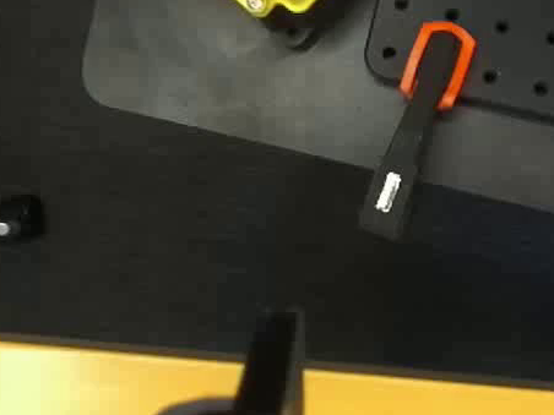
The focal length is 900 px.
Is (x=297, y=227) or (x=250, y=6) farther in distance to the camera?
(x=297, y=227)

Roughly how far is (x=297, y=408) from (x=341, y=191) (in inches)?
51.80

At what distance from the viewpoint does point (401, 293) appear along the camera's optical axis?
142.7 cm

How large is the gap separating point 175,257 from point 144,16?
3.441 ft

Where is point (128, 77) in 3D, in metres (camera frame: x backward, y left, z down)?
(-0.483, 0.077, -0.068)

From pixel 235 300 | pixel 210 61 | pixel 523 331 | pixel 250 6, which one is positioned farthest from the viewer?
pixel 235 300

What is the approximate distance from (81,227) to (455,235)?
622mm

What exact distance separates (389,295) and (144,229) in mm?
421

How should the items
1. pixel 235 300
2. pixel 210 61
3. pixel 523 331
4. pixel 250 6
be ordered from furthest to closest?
pixel 235 300 → pixel 523 331 → pixel 210 61 → pixel 250 6

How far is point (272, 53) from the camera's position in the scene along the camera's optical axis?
0.466 m

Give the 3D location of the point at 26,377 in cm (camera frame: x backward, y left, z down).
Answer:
(-46.5, 12.4, 8.5)

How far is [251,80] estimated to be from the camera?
1.536ft

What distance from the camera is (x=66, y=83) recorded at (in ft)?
5.108

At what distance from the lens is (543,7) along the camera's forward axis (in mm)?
424

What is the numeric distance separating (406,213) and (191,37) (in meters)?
0.146

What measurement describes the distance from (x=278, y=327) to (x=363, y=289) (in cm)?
130.6

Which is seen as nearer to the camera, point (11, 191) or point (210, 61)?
point (210, 61)

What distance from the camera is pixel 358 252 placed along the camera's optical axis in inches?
56.78

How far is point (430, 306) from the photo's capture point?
141.7 cm

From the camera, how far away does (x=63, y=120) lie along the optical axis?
1557mm

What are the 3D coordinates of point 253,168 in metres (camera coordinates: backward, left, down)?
(-1.483, 0.037, -0.064)

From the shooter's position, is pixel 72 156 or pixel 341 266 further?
pixel 72 156

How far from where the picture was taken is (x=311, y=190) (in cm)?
146.1
